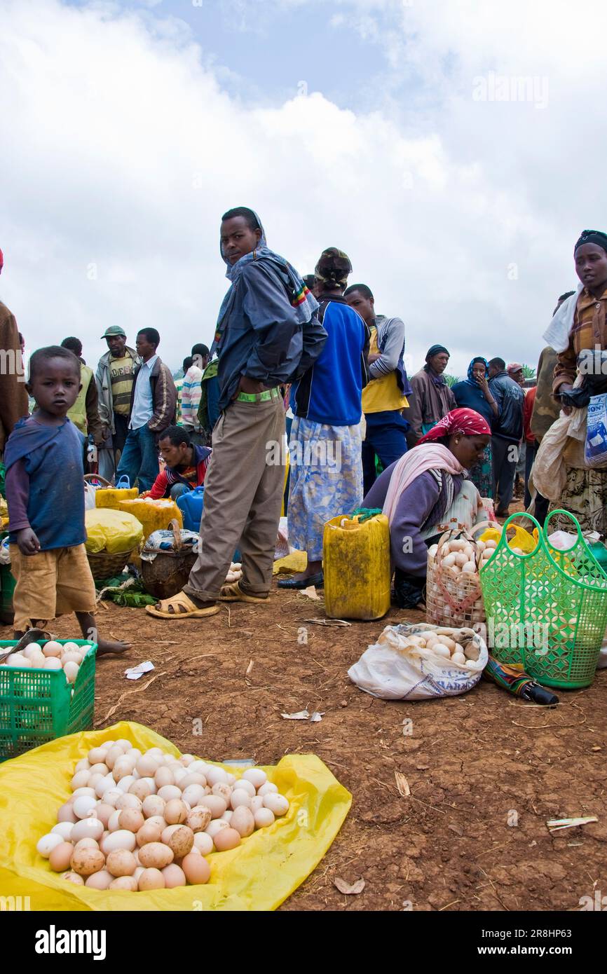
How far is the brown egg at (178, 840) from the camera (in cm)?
197.3
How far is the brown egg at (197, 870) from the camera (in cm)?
192.0
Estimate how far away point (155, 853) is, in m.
1.92
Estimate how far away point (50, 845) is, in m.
2.00
